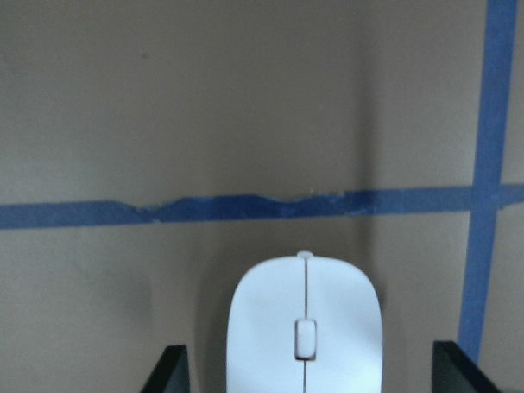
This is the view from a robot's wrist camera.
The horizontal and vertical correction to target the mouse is 0.1 in left and 0.4 in up.
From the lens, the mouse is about 5.6 in away.
